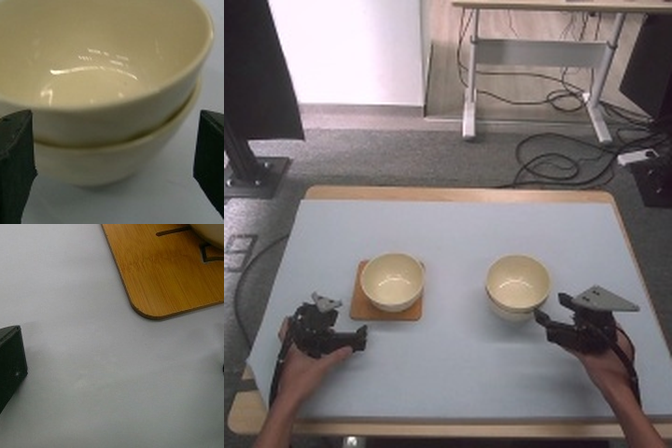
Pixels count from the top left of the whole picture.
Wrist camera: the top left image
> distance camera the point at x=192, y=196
The camera is 0.186 m from the point at x=192, y=196.
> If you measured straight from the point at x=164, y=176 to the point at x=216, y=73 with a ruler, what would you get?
It's about 0.114 m.
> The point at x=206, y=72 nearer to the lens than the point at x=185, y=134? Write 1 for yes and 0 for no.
0
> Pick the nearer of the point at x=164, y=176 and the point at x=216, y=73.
The point at x=164, y=176, it seems.
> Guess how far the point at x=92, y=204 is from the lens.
The camera is 0.180 m from the point at x=92, y=204.
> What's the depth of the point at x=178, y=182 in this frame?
Looks like 0.192 m.
